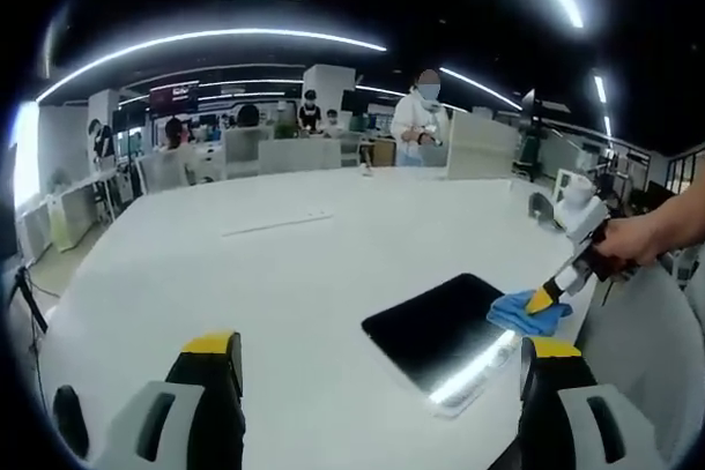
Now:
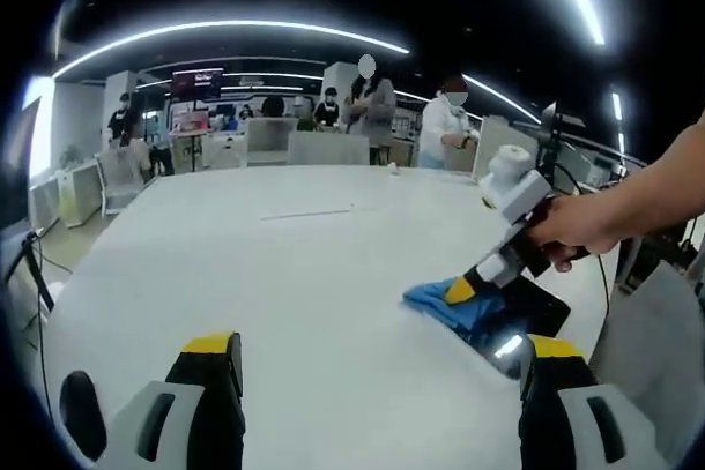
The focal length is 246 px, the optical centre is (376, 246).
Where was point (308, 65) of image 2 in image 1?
[286, 69]
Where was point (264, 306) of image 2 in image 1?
[216, 321]
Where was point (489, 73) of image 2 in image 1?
[468, 64]
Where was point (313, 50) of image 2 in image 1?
[290, 54]
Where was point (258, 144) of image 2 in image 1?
[236, 155]
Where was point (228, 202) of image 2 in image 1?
[200, 218]
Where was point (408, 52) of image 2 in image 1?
[385, 49]
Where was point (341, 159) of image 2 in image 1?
[314, 164]
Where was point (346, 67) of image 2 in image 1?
[324, 69]
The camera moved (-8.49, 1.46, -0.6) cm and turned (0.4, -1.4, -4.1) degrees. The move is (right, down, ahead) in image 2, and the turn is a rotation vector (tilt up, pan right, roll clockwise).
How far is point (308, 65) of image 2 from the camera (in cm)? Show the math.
Same point in image 1: (286, 69)
Lens distortion: too large to triangulate
Depth by eye ≈ 414.7 cm
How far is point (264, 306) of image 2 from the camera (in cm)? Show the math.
Same point in image 1: (216, 321)
Lens distortion: too large to triangulate
Depth by eye ≈ 31.0 cm
